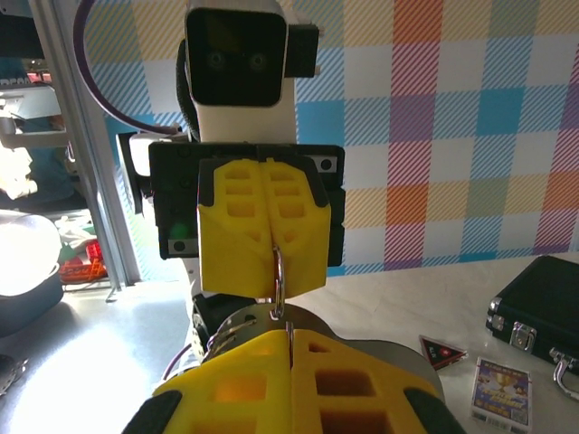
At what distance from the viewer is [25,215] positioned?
1.783 ft

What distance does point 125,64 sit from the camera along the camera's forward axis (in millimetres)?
602

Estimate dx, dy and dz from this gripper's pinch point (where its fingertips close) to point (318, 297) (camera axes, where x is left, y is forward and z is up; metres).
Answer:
(-0.061, 0.563, -0.110)

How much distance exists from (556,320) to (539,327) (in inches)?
0.91

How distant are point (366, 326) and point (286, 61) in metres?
0.497

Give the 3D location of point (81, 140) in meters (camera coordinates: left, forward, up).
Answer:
(0.357, 0.619, 0.137)

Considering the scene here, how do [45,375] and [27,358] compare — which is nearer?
[45,375]

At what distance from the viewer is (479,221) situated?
767mm

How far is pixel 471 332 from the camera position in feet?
1.776

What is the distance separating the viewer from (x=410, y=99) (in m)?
0.658

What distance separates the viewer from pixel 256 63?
0.152 m

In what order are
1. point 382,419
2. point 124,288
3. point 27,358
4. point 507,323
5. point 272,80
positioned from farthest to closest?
point 124,288 > point 27,358 > point 507,323 > point 272,80 > point 382,419

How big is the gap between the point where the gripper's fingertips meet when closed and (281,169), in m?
0.082

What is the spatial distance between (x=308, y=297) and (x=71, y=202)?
0.863 meters

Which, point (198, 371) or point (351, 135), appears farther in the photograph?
point (351, 135)

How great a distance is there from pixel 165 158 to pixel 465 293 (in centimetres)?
62.4

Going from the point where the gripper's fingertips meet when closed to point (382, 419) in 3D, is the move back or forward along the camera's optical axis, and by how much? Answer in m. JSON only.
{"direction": "back", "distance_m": 0.034}

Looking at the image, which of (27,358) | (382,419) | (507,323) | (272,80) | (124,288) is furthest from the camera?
(124,288)

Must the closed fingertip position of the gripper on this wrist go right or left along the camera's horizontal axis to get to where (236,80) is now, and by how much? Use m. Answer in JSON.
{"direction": "left", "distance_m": 0.023}

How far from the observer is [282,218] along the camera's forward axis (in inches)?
4.96

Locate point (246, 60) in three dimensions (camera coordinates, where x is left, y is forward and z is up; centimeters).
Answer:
(1.6, 15.0, 6.7)

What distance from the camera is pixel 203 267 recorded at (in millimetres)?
130

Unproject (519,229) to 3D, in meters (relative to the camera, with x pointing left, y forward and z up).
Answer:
(-0.521, 0.783, -0.024)

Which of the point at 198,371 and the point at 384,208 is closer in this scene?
the point at 198,371

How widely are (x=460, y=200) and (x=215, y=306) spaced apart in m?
0.580

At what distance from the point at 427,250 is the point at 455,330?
26.1 centimetres

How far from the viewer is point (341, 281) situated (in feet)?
2.297
